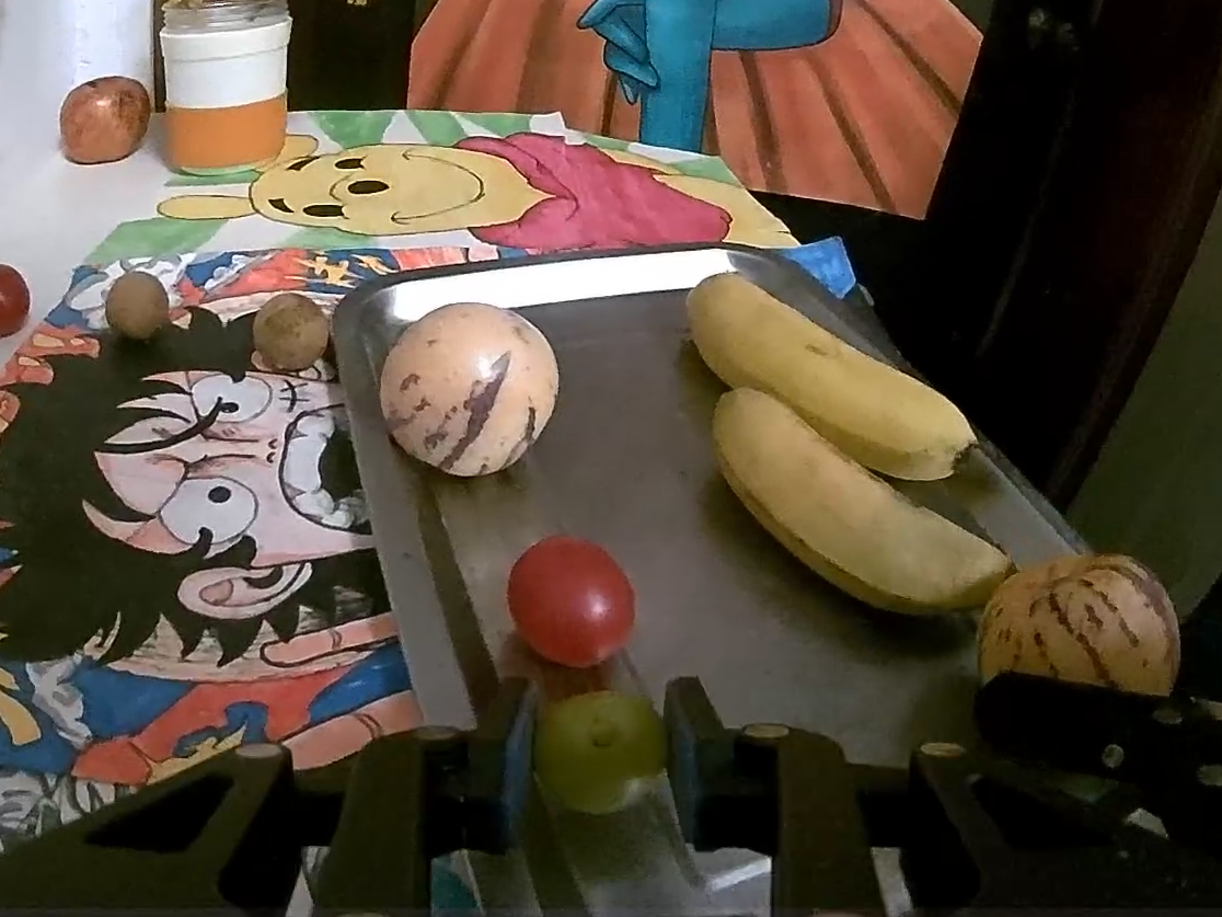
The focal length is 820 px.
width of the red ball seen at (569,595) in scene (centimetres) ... 2.8
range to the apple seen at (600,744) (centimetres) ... 14.6
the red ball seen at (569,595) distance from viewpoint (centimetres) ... 18.5
